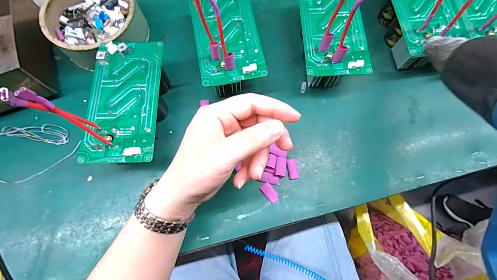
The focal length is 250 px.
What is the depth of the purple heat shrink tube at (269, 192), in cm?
30.3
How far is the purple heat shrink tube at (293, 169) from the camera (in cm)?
31.2
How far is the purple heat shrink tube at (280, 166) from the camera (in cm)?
30.9
